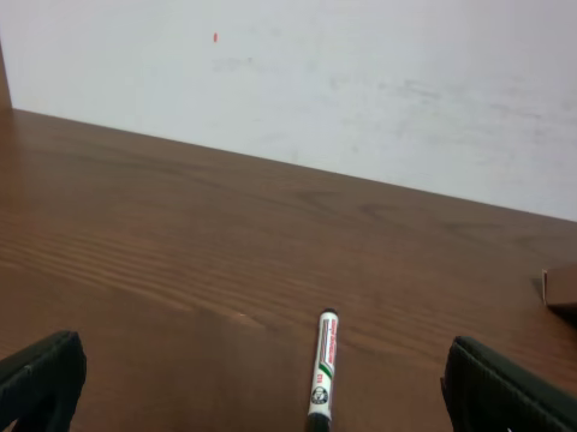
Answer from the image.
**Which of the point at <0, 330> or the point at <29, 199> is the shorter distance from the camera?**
the point at <0, 330>

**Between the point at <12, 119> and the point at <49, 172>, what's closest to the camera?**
the point at <49, 172>

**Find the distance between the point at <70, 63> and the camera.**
63.6 cm

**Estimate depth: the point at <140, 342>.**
29.4 cm

